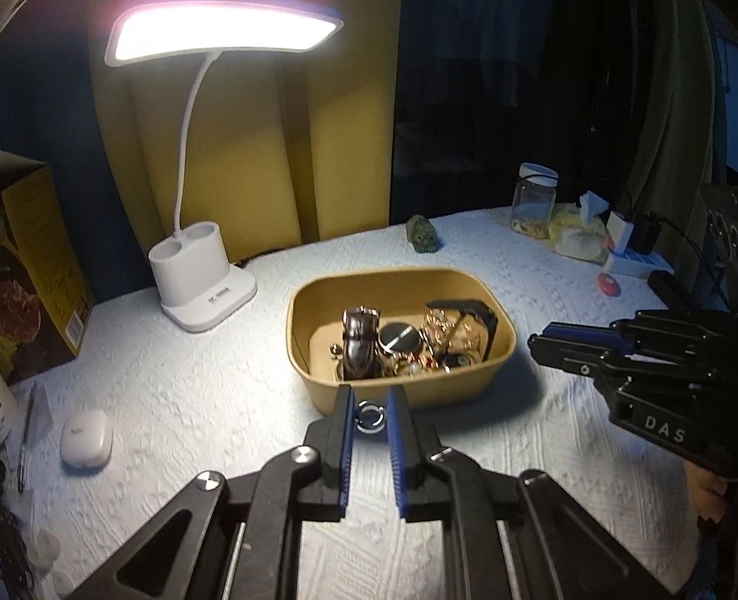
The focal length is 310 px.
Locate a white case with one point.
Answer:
(86, 442)

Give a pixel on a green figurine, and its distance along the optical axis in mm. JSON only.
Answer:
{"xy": [423, 232], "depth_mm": 388}

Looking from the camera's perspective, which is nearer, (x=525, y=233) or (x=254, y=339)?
(x=254, y=339)

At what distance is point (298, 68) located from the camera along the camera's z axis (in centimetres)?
28.3

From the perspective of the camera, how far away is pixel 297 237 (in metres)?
0.430

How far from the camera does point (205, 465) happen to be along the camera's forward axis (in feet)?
0.581

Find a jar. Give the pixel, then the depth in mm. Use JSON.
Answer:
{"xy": [532, 202], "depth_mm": 429}

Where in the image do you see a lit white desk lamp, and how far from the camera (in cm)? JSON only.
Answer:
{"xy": [204, 293], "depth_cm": 31.4}

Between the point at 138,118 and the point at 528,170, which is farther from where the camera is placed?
the point at 528,170

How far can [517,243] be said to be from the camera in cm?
43.9

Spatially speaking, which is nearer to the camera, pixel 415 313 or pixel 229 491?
pixel 229 491

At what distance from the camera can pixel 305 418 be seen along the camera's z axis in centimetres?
21.8

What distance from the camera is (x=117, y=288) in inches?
13.23

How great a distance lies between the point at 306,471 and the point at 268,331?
0.771 ft

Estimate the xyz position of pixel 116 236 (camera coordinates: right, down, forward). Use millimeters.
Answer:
(-344, -92, 313)

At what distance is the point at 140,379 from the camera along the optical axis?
22.8cm

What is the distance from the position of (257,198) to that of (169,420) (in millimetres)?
276

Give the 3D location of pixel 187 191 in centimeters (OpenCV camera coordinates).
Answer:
(-21.1, -12.9, 30.1)

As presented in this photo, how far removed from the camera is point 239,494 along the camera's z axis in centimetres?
6.2

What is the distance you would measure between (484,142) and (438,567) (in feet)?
2.395

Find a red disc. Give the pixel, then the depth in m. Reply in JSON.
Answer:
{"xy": [609, 283], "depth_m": 0.348}

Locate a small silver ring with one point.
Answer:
[370,427]

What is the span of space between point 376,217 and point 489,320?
0.290 m
